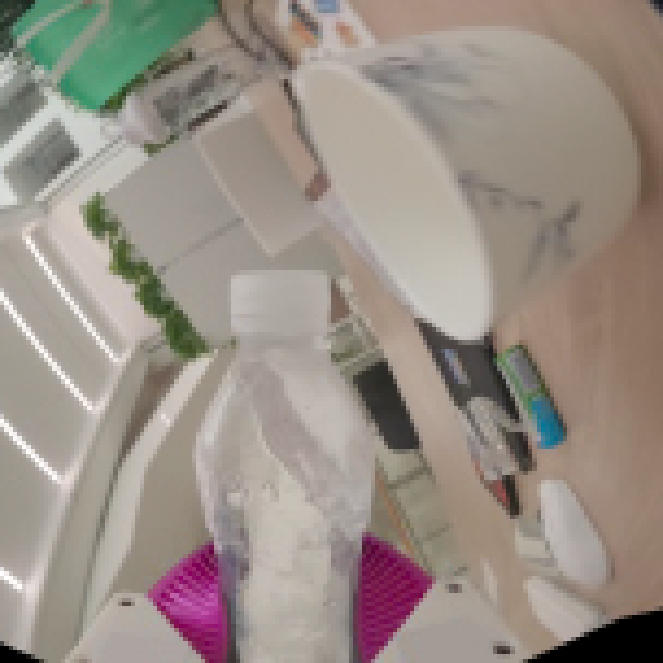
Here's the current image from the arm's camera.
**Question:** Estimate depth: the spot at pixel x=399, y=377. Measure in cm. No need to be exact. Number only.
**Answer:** 98

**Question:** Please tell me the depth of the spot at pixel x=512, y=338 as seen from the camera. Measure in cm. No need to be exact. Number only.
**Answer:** 28

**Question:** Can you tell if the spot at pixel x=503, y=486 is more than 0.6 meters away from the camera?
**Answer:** nope

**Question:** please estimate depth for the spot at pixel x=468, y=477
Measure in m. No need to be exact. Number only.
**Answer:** 0.69

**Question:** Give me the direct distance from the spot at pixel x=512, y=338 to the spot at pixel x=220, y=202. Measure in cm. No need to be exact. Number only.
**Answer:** 261

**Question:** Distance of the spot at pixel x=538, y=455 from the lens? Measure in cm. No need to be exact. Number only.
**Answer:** 32

